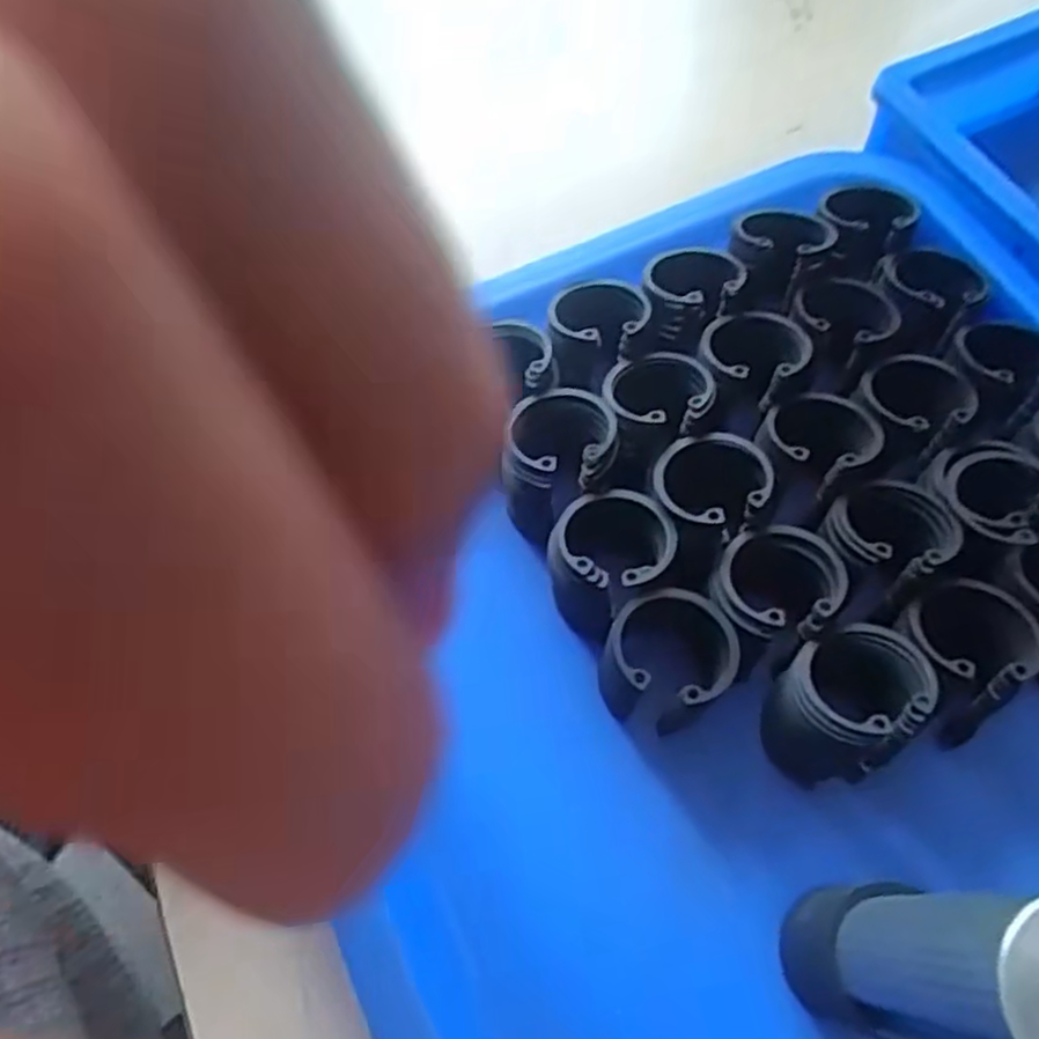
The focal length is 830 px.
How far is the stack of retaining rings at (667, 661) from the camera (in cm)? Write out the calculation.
Opposite edges: (668, 588), (668, 734)
Actual span ≈ 4.5 cm
Span in the image = 734 - 588 = 146 px
Depth = focal length · actual span / span in the image = 830 · 4.5 / 146 = 25.6 cm
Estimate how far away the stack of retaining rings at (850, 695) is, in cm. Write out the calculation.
Opposite edges: (763, 704), (938, 704)
Actual span ≈ 5.2 cm
Span in the image = 938 - 763 = 175 px
Depth = focal length · actual span / span in the image = 830 · 5.2 / 175 = 24.7 cm
